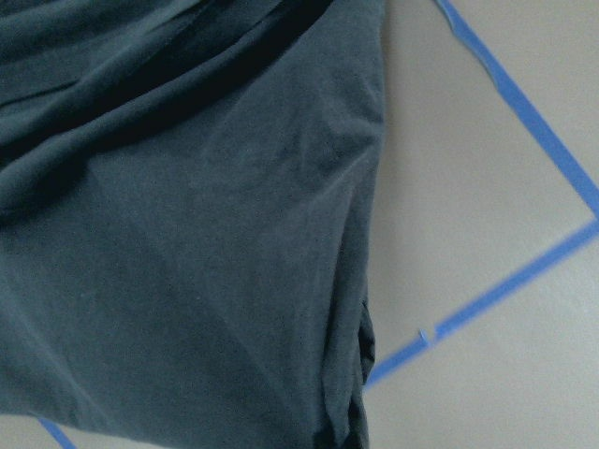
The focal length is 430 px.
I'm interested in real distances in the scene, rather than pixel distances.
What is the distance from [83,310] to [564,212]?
0.935 ft

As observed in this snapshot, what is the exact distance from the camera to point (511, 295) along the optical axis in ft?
0.857

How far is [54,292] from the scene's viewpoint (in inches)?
10.08

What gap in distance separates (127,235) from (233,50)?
12.1 centimetres

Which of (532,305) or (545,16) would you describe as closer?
(545,16)

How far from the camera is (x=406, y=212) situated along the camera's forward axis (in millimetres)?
263

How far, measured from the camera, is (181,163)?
0.805 ft

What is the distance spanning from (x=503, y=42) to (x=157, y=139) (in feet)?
0.666

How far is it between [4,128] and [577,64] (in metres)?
0.330

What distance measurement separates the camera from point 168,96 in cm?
24.4

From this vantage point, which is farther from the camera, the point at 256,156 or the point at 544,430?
the point at 544,430

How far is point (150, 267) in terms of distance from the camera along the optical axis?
0.249m

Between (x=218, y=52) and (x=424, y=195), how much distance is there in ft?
0.474

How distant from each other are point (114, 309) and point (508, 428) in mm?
254

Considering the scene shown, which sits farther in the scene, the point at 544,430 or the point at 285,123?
the point at 544,430

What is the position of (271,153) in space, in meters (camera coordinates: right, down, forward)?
(-0.016, -0.039, 0.242)

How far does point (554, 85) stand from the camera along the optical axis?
0.791 ft

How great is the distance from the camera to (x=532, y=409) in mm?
270

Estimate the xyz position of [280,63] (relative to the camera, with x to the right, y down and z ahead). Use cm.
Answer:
(-1.1, -9.0, 24.3)

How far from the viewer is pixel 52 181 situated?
25.7cm

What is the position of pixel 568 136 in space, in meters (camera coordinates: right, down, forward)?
(0.151, -0.049, 0.244)
